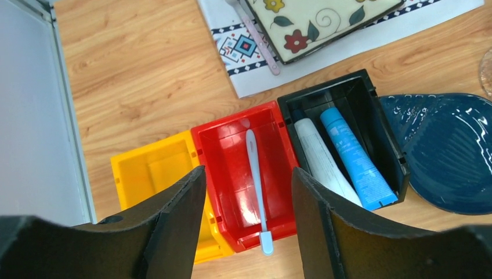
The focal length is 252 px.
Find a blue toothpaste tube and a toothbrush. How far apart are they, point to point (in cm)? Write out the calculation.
Blue toothpaste tube: at (353, 157), depth ≈ 33.4 cm
Toothbrush: at (256, 186), depth ≈ 35.7 cm
Difference in the image plane ≈ 13.6 cm
Depth difference = 35.7 - 33.4 = 2.3 cm
Distance = √(difference in the image plane² + depth difference²) = √(13.6² + 2.3²) = 13.8 cm
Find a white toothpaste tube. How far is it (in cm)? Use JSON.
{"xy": [320, 165], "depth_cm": 33.8}
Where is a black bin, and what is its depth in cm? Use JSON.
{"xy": [384, 135], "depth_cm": 31.0}
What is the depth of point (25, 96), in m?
0.428
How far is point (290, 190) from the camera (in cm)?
38.1
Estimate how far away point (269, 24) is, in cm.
40.3
